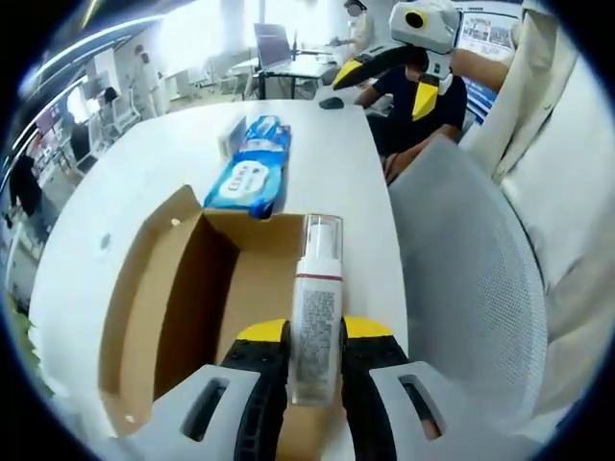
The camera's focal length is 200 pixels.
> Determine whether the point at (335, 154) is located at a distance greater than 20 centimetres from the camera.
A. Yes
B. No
A
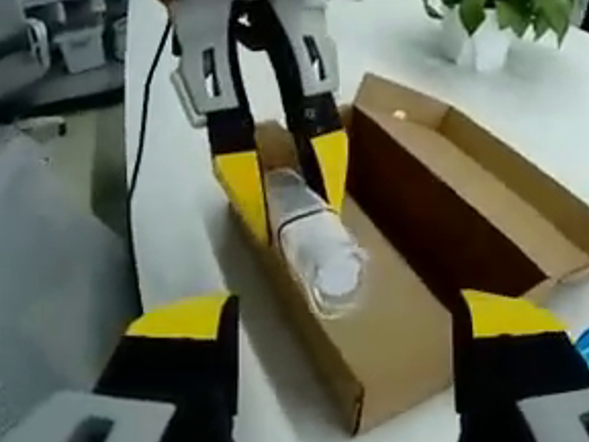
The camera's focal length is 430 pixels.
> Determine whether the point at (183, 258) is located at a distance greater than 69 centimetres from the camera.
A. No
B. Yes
A
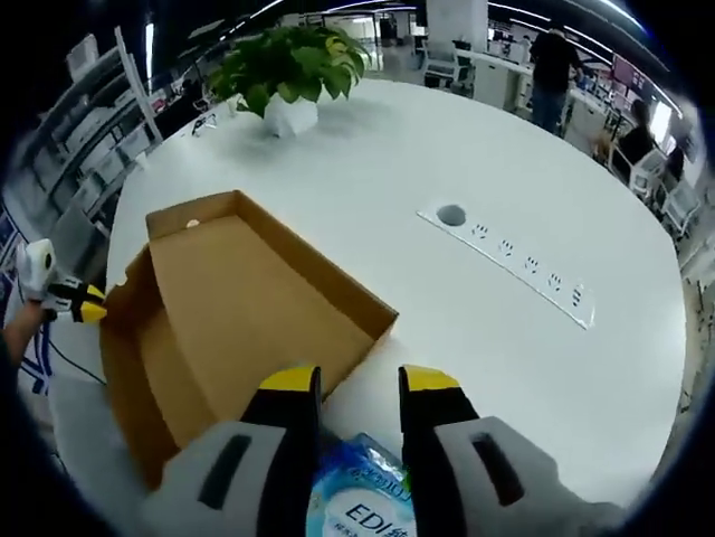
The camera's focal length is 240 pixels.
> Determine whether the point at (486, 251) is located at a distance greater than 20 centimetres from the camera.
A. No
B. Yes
B
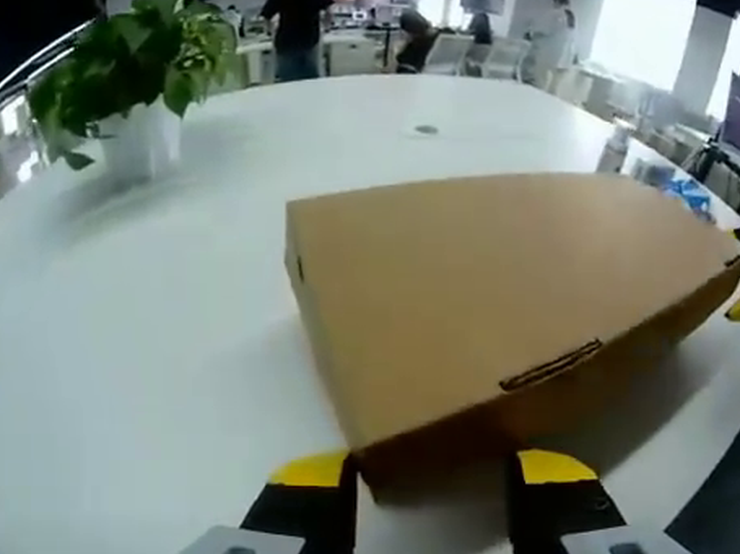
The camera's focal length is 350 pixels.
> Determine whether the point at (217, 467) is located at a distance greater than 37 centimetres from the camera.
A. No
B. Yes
A
